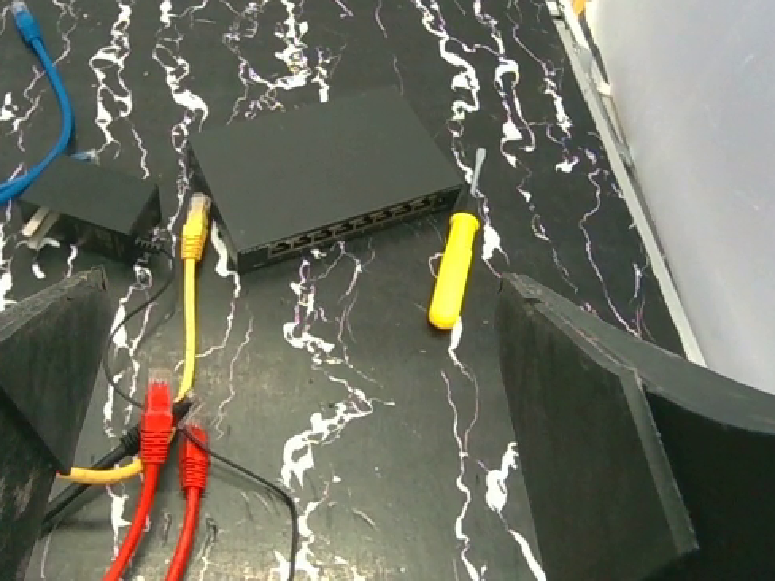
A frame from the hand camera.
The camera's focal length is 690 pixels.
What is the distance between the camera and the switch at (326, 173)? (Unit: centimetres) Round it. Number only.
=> 45
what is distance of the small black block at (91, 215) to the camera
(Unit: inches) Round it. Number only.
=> 16
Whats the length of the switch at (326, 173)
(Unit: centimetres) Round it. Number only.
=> 16
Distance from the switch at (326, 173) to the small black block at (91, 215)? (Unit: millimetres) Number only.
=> 147
